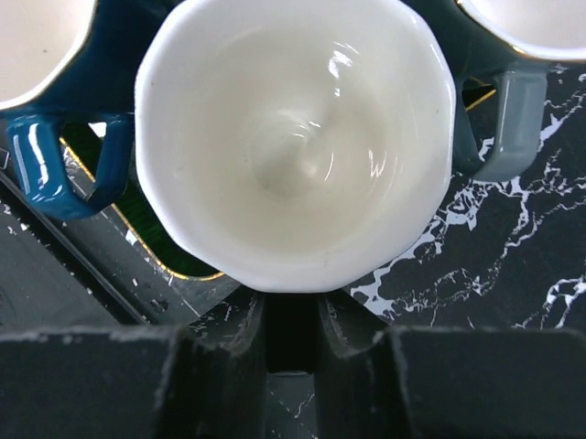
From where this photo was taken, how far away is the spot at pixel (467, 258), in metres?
0.231m
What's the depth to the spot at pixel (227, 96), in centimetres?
10.5cm
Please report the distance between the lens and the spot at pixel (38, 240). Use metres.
0.230m
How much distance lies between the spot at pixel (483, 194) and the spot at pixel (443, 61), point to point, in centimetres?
16.0cm
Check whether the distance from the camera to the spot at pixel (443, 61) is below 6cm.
No
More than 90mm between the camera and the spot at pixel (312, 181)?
Yes
